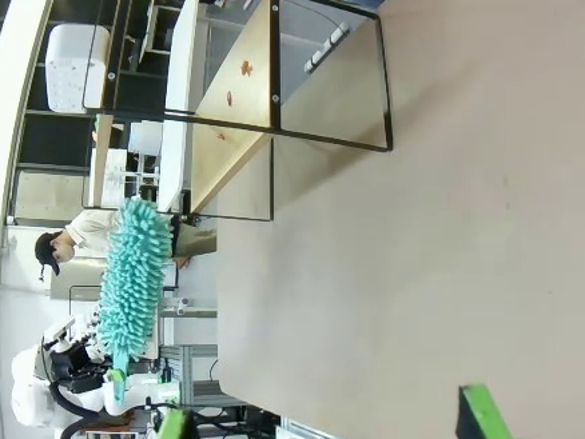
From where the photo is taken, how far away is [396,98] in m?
0.58

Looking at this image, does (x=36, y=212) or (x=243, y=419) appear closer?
(x=243, y=419)

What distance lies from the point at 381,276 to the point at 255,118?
24.7 cm

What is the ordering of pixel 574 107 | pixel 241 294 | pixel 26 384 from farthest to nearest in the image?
pixel 241 294 → pixel 26 384 → pixel 574 107

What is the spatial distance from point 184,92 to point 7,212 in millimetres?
4535

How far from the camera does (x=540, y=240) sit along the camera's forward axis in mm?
367

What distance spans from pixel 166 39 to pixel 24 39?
78.60 inches

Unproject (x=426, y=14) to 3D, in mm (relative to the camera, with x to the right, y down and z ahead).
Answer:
(159, -252, 530)

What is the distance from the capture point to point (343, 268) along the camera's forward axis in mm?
668

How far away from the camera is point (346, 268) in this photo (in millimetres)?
662

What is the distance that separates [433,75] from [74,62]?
41.3 centimetres

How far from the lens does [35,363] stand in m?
0.85

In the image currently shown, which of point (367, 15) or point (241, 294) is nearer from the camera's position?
point (367, 15)

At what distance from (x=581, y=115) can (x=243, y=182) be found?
0.86 metres

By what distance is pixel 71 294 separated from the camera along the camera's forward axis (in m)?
5.52

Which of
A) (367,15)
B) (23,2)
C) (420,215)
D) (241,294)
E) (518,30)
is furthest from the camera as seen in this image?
(23,2)

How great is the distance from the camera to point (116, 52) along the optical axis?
18.01 inches

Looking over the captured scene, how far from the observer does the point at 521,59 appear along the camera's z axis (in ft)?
1.30

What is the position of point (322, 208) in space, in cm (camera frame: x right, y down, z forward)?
(4.6, -1.7, 74.5)

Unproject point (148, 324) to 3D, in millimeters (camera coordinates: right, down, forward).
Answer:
(-251, 180, 794)

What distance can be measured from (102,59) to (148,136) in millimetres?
4458

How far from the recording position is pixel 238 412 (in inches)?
104.39

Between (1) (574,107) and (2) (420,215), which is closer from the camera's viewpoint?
(1) (574,107)
